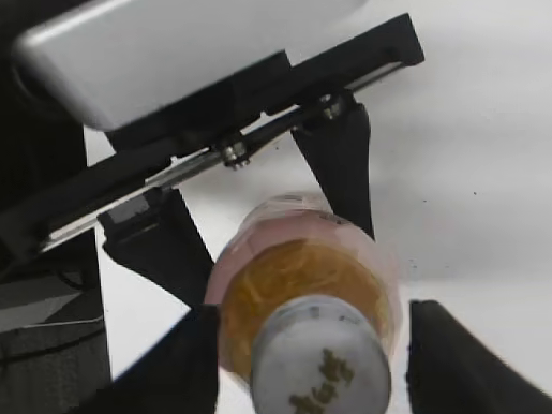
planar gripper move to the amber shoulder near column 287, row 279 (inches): 0.3 to the left / 0.1 up
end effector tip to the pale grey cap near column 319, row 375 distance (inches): 0.6
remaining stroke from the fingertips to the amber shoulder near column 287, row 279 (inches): 0.9
